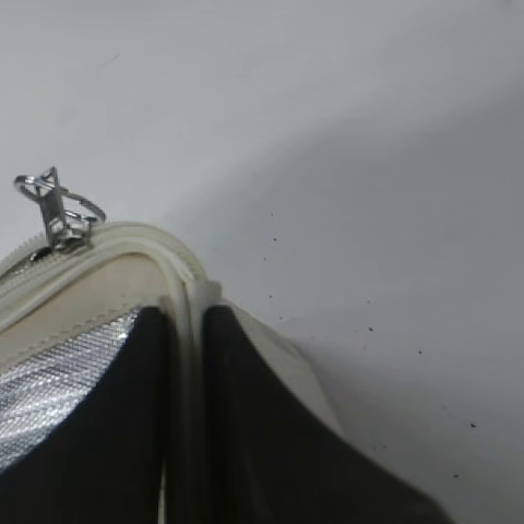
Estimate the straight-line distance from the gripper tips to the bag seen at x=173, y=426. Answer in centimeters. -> 2.2 centimeters.
